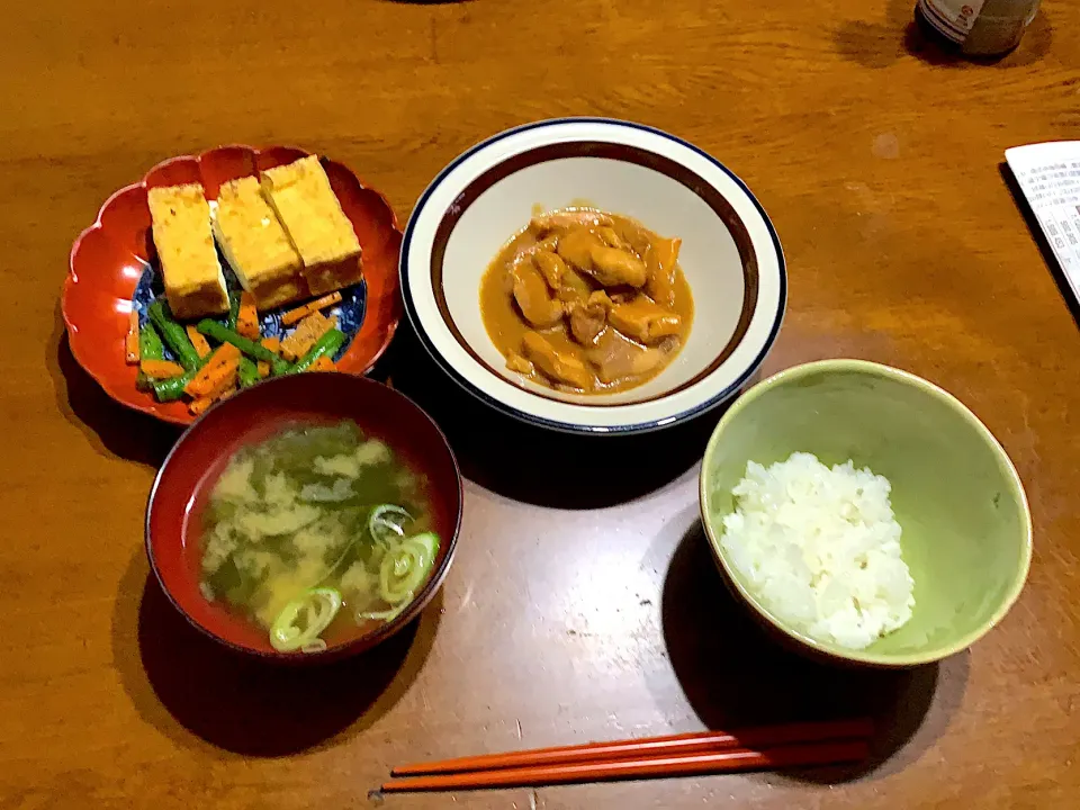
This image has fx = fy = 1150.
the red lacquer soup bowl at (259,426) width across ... 12.2 centimetres.
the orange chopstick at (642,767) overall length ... 19.8 centimetres.
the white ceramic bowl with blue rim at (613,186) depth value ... 60.3 centimetres.
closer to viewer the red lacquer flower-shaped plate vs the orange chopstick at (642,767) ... The orange chopstick.
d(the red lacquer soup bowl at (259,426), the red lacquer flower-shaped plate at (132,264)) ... 14.4 centimetres.
